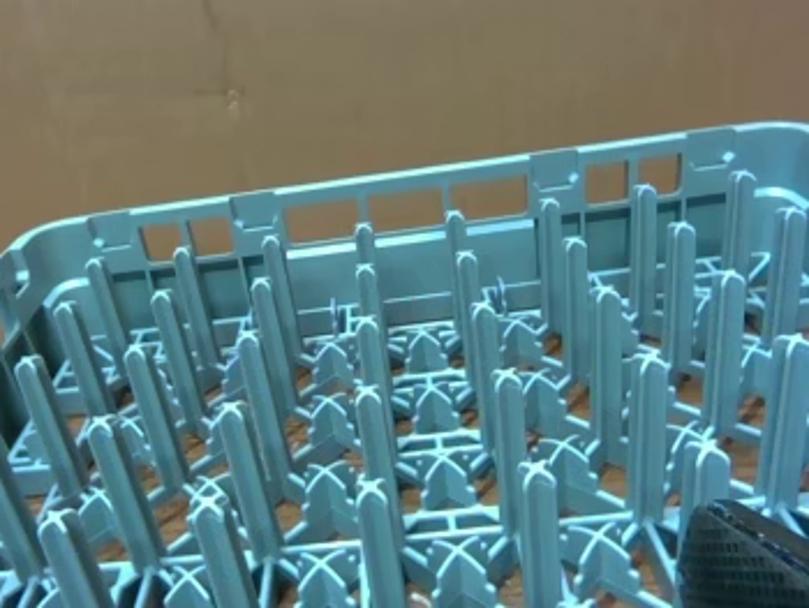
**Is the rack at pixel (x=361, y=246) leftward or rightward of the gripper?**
right

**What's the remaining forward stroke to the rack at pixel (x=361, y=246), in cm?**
36.4 centimetres

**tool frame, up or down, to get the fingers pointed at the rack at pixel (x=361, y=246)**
down

